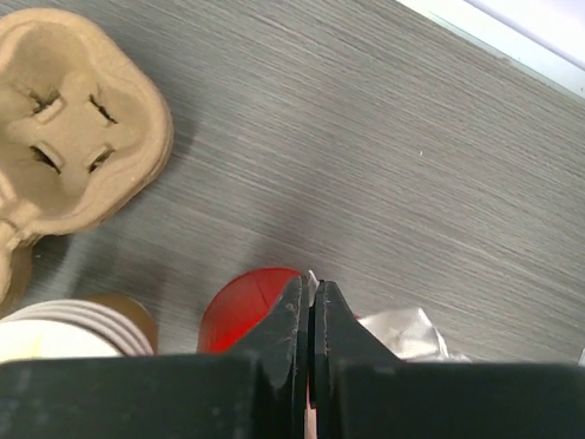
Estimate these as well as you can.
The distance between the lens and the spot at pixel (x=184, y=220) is 32.4 centimeters.
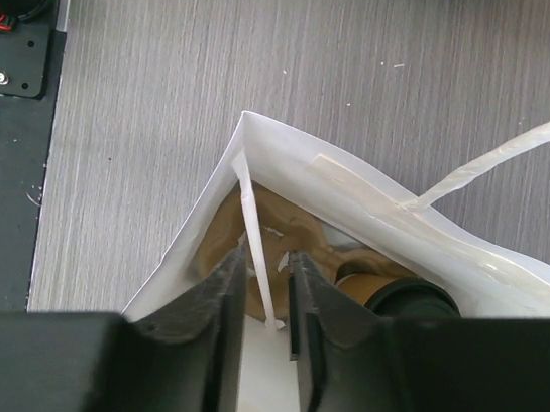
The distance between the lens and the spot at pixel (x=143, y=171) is 39.0 centimeters.
